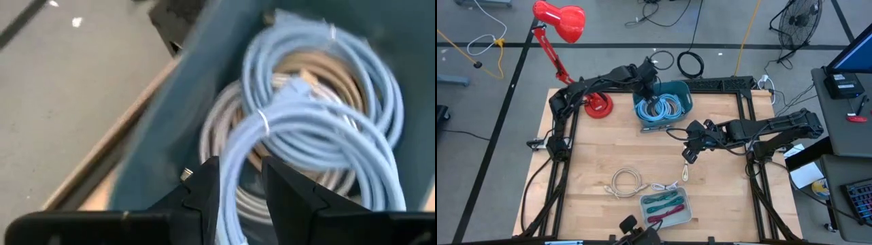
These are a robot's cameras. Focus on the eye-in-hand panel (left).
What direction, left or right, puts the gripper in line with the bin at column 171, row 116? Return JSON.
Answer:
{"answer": "left"}
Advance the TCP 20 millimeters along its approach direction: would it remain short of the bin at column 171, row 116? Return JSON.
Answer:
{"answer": true}
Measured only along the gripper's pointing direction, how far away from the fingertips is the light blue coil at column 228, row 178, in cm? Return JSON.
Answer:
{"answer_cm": 2.4}
